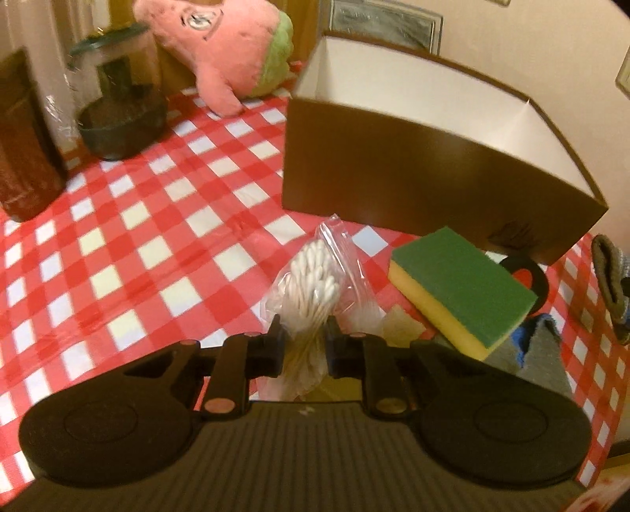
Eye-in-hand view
How far into the scene is point <206, 158>, counting from the camera in inches?
12.2
Which is nearer to us in this shot, point <513, 256> or point <375, 389>?
point <375, 389>
Estimate depth: point <533, 178>. In inches, please.
7.3
Depth-wise, which is further back, point <206, 230> or point <323, 290>?
point <206, 230>
Camera-to-point <474, 62> range in inches?
14.9
